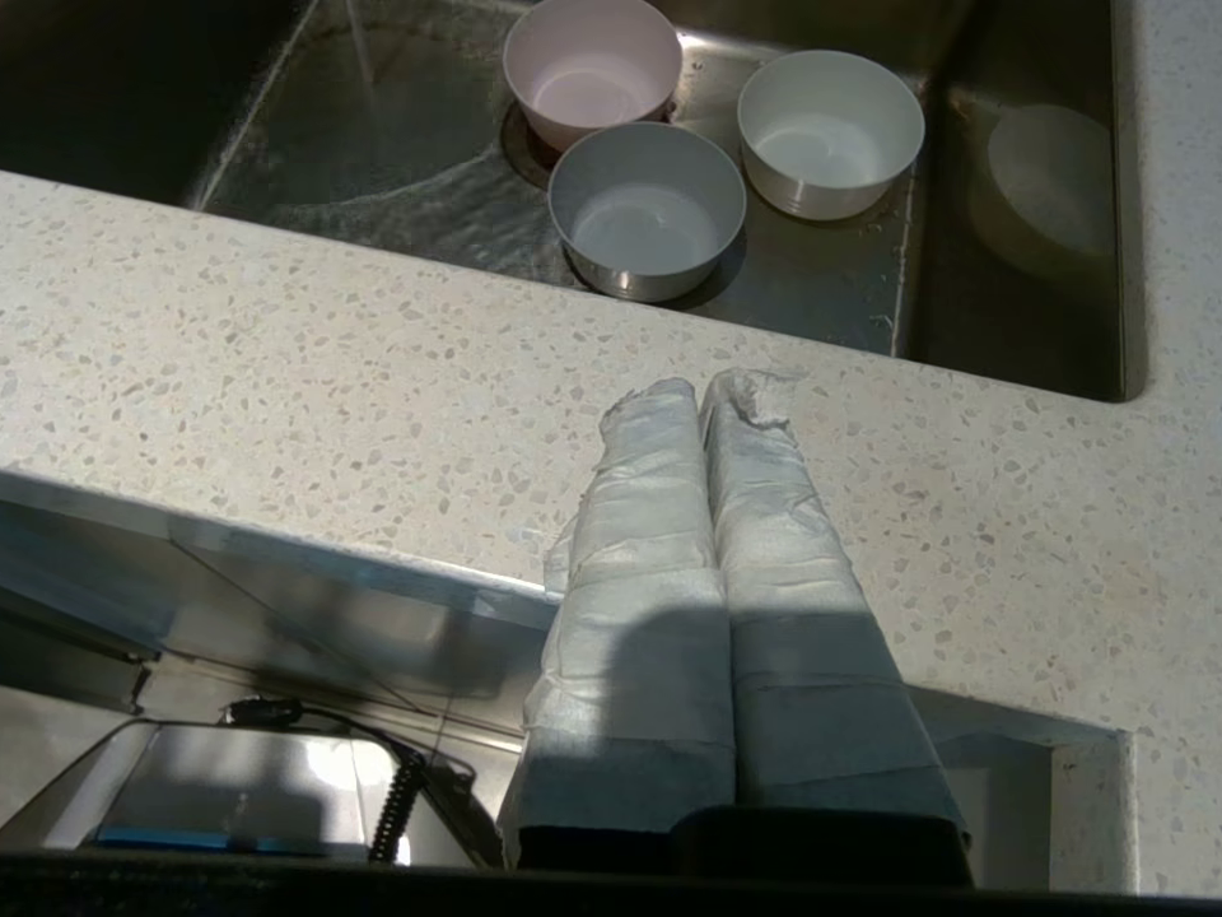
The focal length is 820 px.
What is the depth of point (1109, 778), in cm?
20.7
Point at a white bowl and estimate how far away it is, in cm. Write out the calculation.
Position in the image: (833, 122)
Endpoints: (741, 135), (923, 135)
Size in the image = 923 - 741 = 182 px
Actual size: about 11.9 cm
Depth = focal length * actual size / size in the image = 820 * 11.9 / 182 = 53.6 cm
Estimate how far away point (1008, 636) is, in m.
0.217
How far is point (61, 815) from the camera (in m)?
0.744
